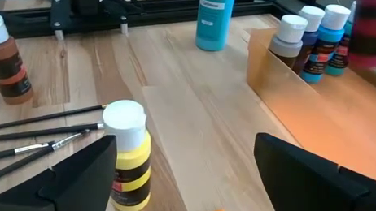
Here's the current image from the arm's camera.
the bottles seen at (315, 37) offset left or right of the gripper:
Right: 17.0 cm
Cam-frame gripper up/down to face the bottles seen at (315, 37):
Up
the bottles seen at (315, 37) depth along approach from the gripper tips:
22.7 cm
